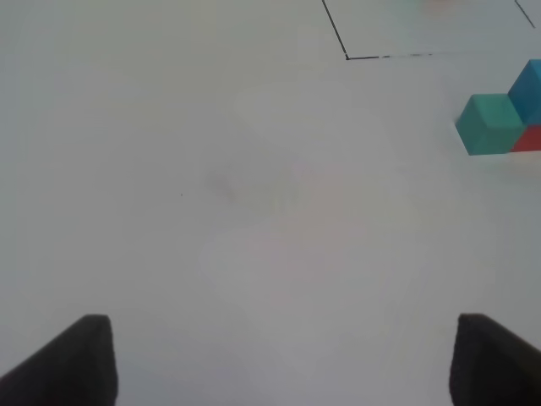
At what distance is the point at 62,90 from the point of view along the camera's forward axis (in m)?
0.47

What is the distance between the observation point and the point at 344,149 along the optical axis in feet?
1.54

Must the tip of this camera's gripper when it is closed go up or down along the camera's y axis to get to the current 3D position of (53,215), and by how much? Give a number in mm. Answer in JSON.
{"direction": "up", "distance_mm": 23}

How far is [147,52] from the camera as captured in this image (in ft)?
1.70

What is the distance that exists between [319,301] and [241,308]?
5.7 centimetres

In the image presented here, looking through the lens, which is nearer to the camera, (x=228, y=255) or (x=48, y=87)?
(x=228, y=255)

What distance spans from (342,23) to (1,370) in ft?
1.54

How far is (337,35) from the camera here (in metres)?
0.56

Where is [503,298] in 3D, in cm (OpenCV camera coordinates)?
(17.4, 7.0, 39.5)

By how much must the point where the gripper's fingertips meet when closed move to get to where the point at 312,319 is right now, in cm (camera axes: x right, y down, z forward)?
(2.3, 5.1, 24.4)

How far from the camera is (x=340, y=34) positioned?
566mm

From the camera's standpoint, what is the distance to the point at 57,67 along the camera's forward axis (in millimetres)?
493

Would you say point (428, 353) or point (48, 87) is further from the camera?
point (48, 87)

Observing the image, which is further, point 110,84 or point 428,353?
point 110,84

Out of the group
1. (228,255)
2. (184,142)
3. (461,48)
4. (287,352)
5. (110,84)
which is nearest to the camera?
(287,352)

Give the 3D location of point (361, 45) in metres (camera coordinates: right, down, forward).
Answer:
(0.094, -0.175, 0.559)

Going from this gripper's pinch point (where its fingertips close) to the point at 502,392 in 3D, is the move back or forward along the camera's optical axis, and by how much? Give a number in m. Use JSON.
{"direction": "back", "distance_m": 0.023}

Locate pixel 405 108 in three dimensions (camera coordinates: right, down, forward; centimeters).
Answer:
(12.9, -9.6, 50.8)

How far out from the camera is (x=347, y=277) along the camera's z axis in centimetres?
39.2

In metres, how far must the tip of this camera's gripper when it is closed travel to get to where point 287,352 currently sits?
0.24

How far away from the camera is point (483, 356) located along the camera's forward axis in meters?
0.11

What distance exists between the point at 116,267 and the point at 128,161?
103 mm

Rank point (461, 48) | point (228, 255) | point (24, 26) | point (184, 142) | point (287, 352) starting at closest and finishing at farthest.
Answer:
point (287, 352) < point (228, 255) < point (184, 142) < point (24, 26) < point (461, 48)

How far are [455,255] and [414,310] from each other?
65 mm

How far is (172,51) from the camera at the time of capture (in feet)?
1.72

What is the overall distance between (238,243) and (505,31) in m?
0.42

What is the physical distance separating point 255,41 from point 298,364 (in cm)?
34.5
